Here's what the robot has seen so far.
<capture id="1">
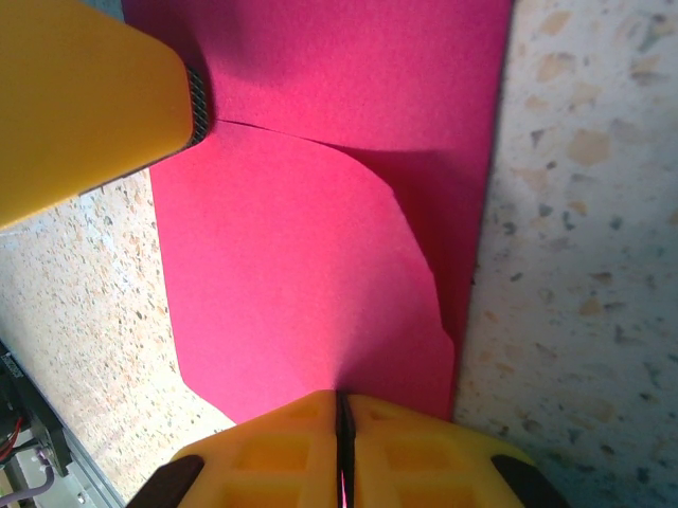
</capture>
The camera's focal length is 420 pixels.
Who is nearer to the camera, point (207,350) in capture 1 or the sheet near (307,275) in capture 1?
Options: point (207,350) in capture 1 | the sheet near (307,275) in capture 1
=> the sheet near (307,275) in capture 1
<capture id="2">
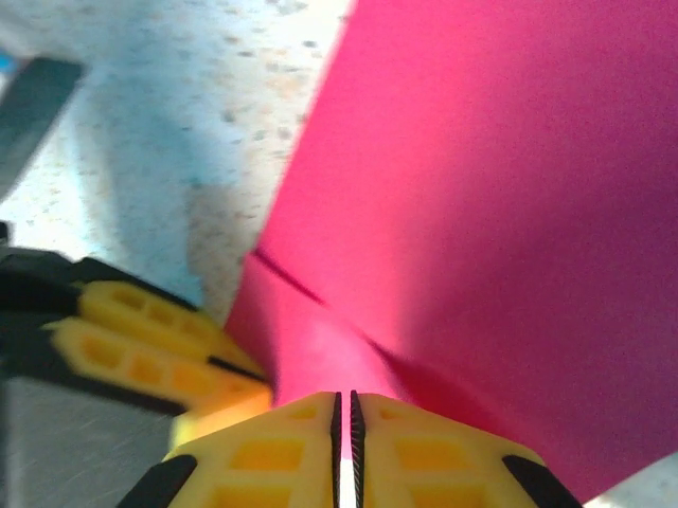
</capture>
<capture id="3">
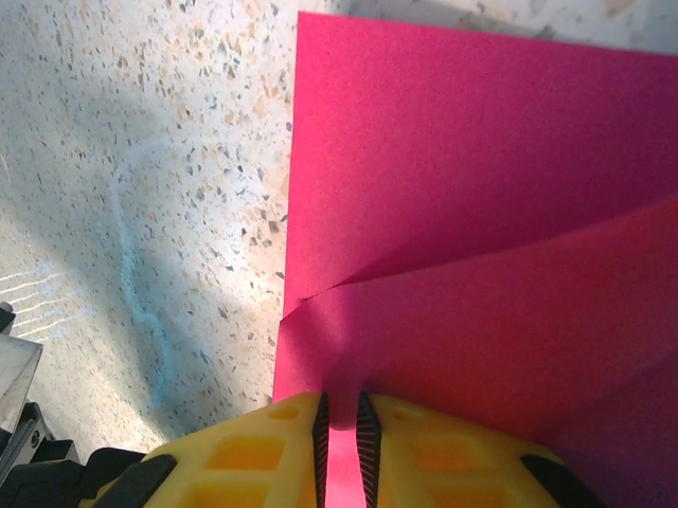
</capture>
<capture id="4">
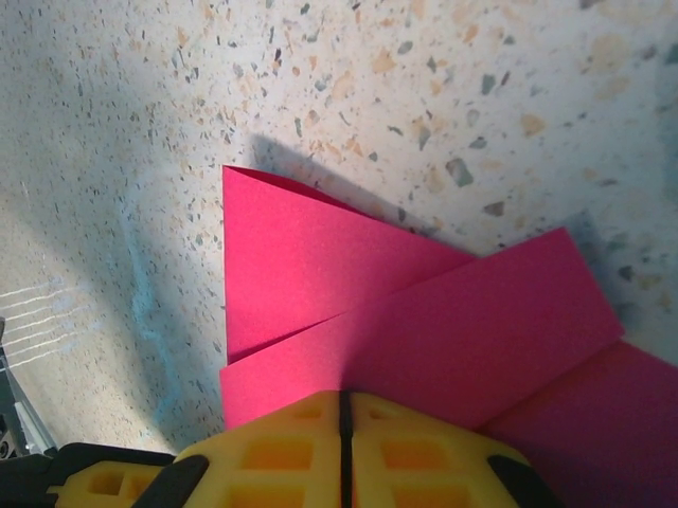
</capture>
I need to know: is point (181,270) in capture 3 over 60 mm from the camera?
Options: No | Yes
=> Yes
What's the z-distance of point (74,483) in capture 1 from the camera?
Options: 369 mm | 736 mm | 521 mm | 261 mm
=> 369 mm
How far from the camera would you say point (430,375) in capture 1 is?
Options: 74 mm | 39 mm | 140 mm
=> 74 mm
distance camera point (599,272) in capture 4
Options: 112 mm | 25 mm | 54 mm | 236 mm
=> 54 mm
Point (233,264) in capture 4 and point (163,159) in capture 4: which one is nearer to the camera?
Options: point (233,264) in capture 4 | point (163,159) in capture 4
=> point (233,264) in capture 4
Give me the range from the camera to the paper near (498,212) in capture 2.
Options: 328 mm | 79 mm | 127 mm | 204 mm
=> 79 mm
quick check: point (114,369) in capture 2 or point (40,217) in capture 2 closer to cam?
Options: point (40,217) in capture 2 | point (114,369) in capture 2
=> point (114,369) in capture 2
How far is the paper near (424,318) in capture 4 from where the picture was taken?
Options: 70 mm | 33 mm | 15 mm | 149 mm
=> 70 mm
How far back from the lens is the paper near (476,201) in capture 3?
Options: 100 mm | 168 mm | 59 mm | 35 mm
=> 59 mm
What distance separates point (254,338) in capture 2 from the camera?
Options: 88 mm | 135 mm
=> 135 mm
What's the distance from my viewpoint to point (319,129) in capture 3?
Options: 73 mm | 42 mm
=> 73 mm
